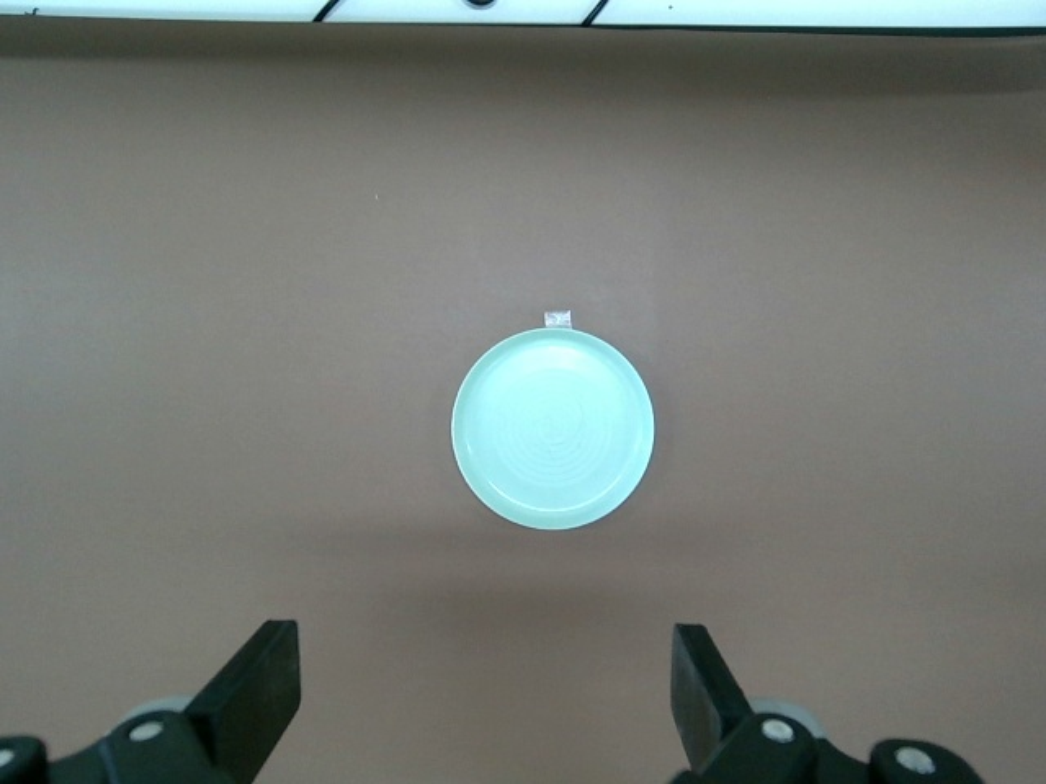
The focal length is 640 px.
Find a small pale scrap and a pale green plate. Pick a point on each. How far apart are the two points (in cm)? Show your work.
Small pale scrap: pixel (556, 317), depth ≈ 59.5 cm
Pale green plate: pixel (553, 428), depth ≈ 59.2 cm
Difference in the image plane ≈ 10.4 cm
Depth difference = 59.5 - 59.2 = 0.3 cm
Straight-line distance = √(difference in the image plane² + depth difference²) = √(10.4² + 0.3²) = 10.4 cm
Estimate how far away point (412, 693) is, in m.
0.598
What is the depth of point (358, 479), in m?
0.597
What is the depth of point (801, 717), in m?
0.594
